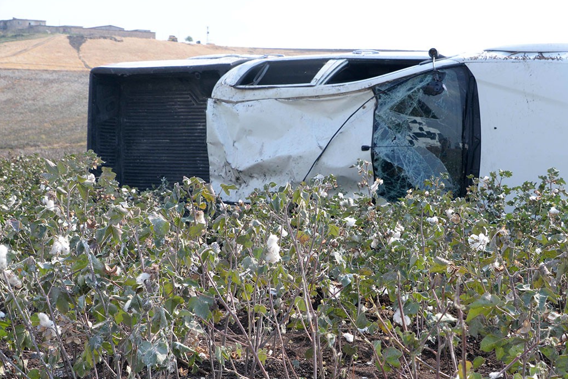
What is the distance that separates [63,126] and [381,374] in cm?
3644

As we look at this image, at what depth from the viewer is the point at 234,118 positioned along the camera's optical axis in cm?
825

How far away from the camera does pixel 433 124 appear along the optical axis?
739cm

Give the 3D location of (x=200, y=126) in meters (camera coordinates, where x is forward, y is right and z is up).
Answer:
(9.20, -1.04, 0.78)

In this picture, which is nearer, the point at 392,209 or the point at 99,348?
the point at 99,348

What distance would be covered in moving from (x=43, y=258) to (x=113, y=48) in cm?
6466

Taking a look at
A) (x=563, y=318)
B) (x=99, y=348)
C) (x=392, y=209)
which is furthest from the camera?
(x=392, y=209)

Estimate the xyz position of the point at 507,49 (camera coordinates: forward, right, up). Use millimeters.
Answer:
(7834, 2356, 1464)

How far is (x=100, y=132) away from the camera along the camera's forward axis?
9.38 metres

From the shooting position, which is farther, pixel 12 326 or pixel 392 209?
pixel 392 209

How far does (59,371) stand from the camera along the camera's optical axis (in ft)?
11.1

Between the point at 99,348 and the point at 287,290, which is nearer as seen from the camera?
the point at 99,348

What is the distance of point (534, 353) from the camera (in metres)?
2.75

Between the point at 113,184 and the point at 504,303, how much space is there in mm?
2425

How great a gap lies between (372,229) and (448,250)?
495 millimetres

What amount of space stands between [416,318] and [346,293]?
24.1 inches

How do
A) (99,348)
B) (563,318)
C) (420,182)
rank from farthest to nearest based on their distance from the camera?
1. (420,182)
2. (99,348)
3. (563,318)

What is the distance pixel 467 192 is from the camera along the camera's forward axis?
22.2 feet

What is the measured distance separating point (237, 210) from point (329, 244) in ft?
2.88

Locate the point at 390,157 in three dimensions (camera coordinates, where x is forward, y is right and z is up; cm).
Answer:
(743, 108, 32)

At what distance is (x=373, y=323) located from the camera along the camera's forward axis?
3.39 meters

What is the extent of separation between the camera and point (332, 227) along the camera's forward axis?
3.20m

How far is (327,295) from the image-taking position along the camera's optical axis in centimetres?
330
